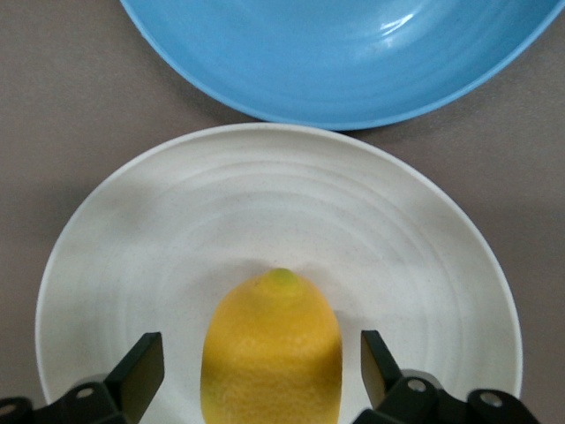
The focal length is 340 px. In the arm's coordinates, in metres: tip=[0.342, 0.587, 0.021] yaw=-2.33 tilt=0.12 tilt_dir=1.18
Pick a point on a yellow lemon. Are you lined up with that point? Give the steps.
Yellow lemon: at (271, 349)
Where the gripper would land: (262, 337)
Error right in the picture ≈ 0.009 m
Error up in the picture ≈ 0.011 m, after correcting for the viewing angle (in raw pixels, the point is below the landing spot)
Picture right, in the arm's axes = (cos(yaw), sin(yaw)) = (cos(-2.33), sin(-2.33)) = (-0.688, -0.725)
Picture up, in the arm's axes = (-sin(yaw), cos(yaw)) = (0.725, -0.688)
Move = error right · picture right + error up · picture up = 0.009 · (-0.688, -0.725) + 0.011 · (0.725, -0.688) = (0.002, -0.014) m
Goal = tip + move = (0.342, 0.587) + (0.002, -0.014) = (0.344, 0.573) m
Distance to move = √(0.002² + (-0.014)²) = 0.014 m
Lined up (within 0.02 m)? 0.014 < 0.02, so yes
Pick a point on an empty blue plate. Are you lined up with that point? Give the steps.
Empty blue plate: at (354, 52)
Where the gripper would land: (262, 337)
Error right in the picture ≈ 0.042 m
Error up in the picture ≈ 0.130 m
Picture right, in the arm's axes = (cos(yaw), sin(yaw)) = (cos(-2.33), sin(-2.33)) = (-0.688, -0.725)
Picture up, in the arm's axes = (-sin(yaw), cos(yaw)) = (0.725, -0.688)
Move = error right · picture right + error up · picture up = 0.042 · (-0.688, -0.725) + 0.130 · (0.725, -0.688) = (0.065, -0.120) m
Goal = tip + move = (0.342, 0.587) + (0.065, -0.120) = (0.407, 0.467) m
Distance to move = √(0.065² + (-0.120)²) = 0.136 m
Lined up (within 0.02 m)? 0.136 ≥ 0.02, so no
